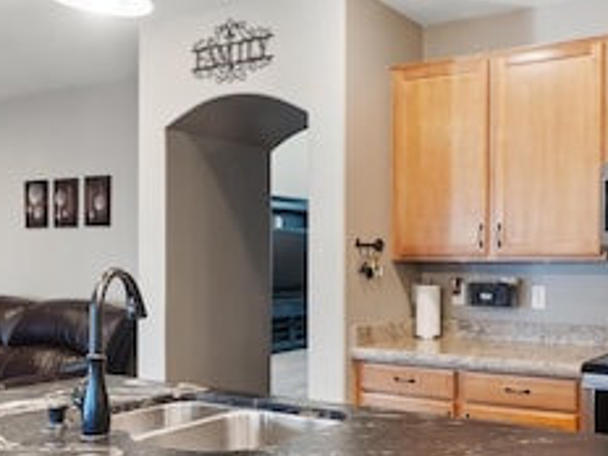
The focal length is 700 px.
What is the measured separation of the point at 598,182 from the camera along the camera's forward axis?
3105mm

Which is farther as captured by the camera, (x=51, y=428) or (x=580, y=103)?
(x=580, y=103)

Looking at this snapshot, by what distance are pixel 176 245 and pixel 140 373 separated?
811 millimetres

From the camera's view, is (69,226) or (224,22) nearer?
(224,22)

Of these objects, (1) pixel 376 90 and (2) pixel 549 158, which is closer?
(2) pixel 549 158

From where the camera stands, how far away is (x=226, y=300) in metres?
5.01

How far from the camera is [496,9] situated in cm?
385

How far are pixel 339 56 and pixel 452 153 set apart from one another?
2.44 feet

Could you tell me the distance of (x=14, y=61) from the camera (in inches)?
236

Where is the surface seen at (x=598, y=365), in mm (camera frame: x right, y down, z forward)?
(1254, 591, 2779)

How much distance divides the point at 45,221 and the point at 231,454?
555 cm

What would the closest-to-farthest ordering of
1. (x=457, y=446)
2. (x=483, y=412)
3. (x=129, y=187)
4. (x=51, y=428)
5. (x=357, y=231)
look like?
(x=457, y=446) < (x=51, y=428) < (x=483, y=412) < (x=357, y=231) < (x=129, y=187)

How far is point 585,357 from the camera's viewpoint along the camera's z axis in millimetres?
3053

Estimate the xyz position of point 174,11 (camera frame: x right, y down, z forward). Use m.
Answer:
(-0.65, -1.21, 4.44)

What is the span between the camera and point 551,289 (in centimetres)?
357

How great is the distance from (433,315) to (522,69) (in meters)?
1.40

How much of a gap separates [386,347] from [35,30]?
313 centimetres

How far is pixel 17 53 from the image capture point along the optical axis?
577 cm

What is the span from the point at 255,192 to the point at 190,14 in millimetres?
1288

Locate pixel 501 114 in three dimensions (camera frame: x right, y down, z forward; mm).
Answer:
(1011, -583, 3479)

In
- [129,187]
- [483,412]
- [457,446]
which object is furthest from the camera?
[129,187]

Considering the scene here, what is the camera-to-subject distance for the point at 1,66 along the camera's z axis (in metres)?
6.16

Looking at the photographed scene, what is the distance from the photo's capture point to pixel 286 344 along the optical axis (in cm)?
976
